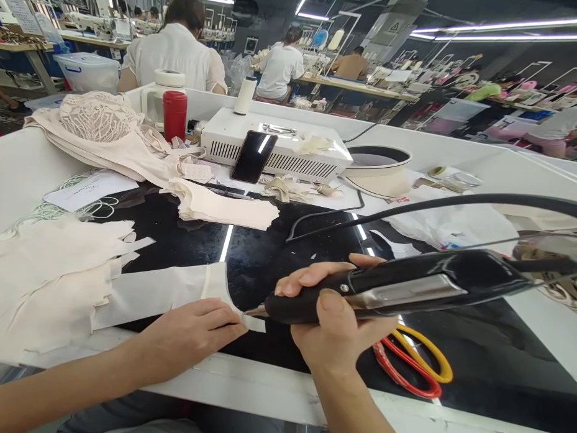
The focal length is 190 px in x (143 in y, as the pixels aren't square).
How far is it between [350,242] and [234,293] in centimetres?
30.5

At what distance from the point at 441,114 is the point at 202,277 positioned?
20.200 feet

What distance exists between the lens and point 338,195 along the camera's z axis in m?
0.632

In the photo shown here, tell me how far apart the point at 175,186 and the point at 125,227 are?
16.1cm

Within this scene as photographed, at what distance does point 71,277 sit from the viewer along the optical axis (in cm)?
16.1

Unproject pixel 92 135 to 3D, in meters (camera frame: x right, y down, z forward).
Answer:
(-0.333, -0.198, 0.242)

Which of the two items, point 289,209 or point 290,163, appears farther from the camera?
point 290,163

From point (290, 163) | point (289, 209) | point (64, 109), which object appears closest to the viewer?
point (64, 109)

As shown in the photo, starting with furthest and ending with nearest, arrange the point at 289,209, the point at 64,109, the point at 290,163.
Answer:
1. the point at 290,163
2. the point at 289,209
3. the point at 64,109

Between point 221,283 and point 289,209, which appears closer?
point 221,283

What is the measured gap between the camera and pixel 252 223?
1.350 ft

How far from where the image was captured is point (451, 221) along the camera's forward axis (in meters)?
0.586

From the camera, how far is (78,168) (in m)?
0.288

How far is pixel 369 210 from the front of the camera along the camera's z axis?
0.613 m

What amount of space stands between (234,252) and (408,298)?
0.769 ft

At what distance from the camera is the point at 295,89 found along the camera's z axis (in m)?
2.761

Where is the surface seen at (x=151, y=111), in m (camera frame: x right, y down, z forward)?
(-0.429, -0.467, 0.524)

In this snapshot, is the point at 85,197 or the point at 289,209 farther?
the point at 289,209

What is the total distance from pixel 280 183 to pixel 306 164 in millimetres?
98

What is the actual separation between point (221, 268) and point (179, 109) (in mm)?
554

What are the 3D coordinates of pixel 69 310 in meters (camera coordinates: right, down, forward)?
(-0.253, 0.155, 0.150)

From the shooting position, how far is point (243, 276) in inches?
12.38

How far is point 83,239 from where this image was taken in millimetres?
192
